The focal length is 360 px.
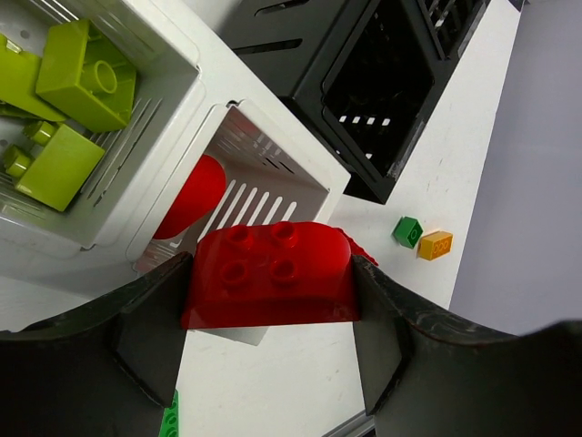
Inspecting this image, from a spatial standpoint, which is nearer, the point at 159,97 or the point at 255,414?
the point at 159,97

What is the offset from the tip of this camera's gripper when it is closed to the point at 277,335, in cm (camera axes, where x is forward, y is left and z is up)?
(24.6, 0.2, -10.9)

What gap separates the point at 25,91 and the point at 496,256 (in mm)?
753

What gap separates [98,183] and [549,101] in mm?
733

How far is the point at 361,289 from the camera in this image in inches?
4.80

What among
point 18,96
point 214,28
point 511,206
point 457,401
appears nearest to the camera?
point 457,401

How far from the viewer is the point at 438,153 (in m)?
0.522

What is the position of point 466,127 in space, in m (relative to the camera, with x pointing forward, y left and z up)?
(0.559, -0.289, 0.148)

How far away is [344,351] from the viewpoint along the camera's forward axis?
1.615ft

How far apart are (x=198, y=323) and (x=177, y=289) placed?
0.045 ft

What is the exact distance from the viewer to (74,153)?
147 millimetres

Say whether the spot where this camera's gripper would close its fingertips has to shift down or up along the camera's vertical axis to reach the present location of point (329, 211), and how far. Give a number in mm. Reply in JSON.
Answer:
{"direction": "up", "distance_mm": 22}

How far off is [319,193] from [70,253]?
0.121m

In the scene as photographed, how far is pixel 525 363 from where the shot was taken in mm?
44

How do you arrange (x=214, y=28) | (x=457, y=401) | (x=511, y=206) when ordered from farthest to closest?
1. (x=511, y=206)
2. (x=214, y=28)
3. (x=457, y=401)

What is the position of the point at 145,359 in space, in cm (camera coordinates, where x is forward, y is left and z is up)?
(9.5, 3.7, -3.7)

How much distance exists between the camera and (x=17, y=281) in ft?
0.728

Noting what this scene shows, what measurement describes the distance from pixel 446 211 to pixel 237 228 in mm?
539

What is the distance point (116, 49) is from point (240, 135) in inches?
2.55

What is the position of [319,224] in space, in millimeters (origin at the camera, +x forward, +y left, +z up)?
(130, -13, -1)

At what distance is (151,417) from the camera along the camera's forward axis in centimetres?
10.0

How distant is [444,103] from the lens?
49.7cm

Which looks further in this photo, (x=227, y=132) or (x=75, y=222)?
(x=227, y=132)

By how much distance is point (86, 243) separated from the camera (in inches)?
4.78

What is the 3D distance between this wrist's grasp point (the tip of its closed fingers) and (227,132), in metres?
0.074

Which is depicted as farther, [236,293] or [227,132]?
[227,132]

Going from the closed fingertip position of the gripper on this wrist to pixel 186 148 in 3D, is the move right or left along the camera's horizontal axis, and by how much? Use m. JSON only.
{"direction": "left", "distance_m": 0.031}
